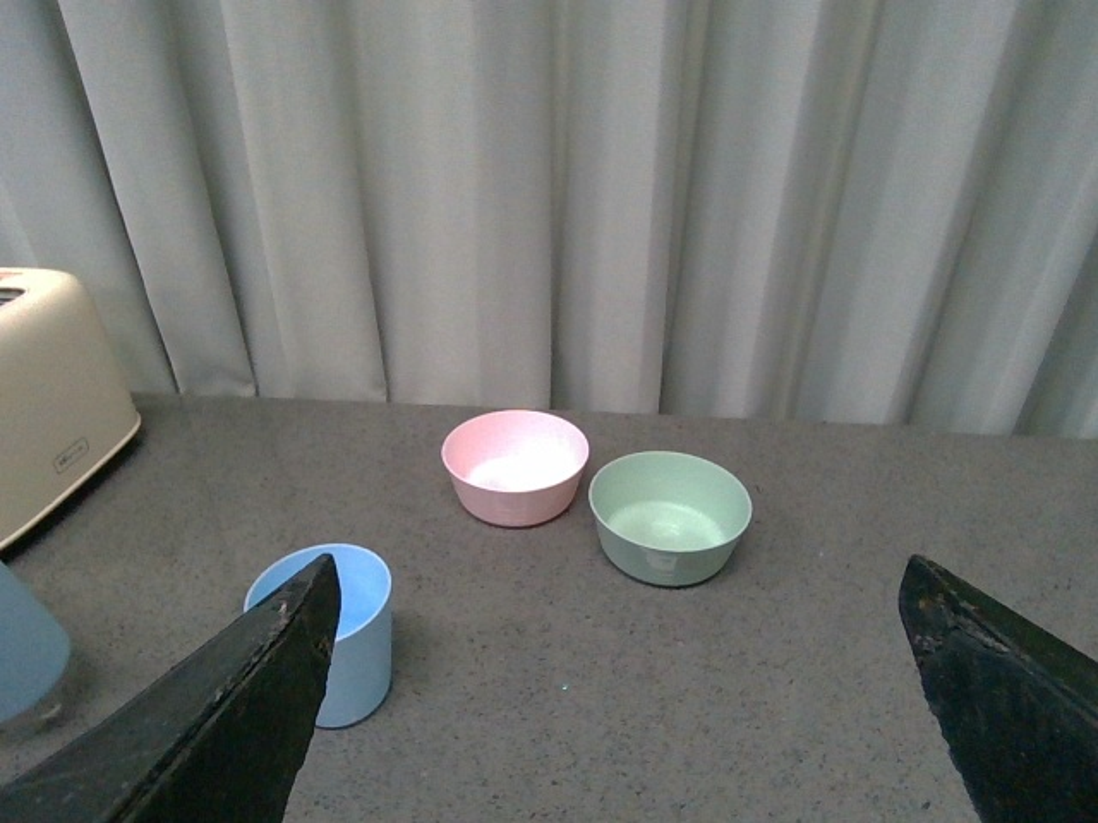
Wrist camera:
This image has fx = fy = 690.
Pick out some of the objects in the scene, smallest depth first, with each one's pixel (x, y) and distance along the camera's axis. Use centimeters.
- light blue cup: [359, 674], 36.7 cm
- cream toaster: [67, 408], 55.0 cm
- green bowl: [664, 518], 55.1 cm
- pink bowl: [517, 467], 61.0 cm
- gray curtain: [870, 211], 62.3 cm

